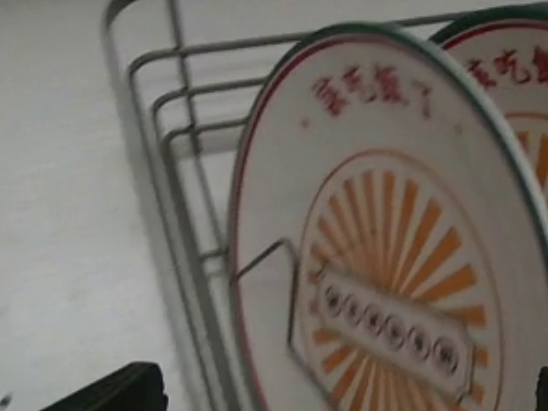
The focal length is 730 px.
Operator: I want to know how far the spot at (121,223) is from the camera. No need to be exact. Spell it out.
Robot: Thirty-six centimetres
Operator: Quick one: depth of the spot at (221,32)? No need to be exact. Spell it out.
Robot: Forty centimetres
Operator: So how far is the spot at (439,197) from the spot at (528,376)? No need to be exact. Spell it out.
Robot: Six centimetres
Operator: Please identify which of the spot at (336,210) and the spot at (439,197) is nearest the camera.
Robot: The spot at (439,197)
